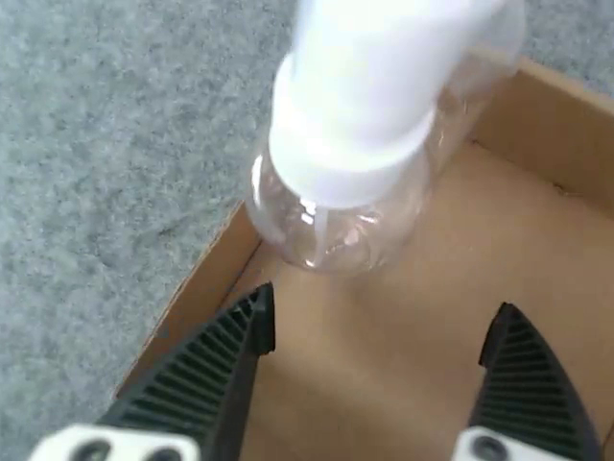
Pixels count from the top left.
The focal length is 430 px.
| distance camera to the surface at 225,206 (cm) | 18.8 |
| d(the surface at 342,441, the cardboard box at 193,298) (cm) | 8.0 |
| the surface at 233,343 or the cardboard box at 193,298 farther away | cardboard box at 193,298 |
